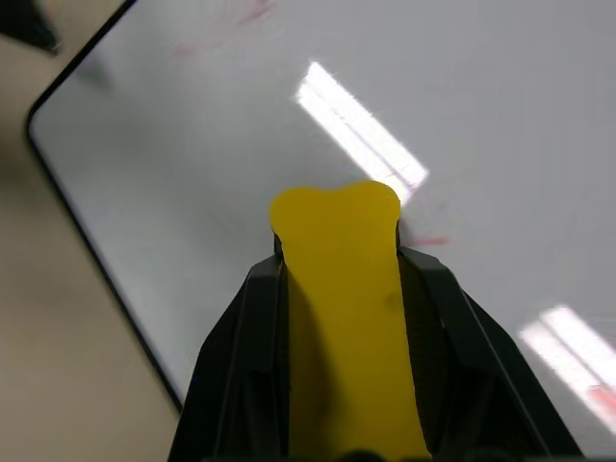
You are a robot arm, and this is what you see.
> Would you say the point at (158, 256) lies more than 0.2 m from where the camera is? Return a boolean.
false
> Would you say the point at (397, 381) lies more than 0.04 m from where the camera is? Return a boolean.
true
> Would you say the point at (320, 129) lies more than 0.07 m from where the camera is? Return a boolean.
true
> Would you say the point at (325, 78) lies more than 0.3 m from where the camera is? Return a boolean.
false
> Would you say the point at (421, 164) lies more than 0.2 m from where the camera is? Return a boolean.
false
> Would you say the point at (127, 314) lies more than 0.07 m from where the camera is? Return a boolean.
true
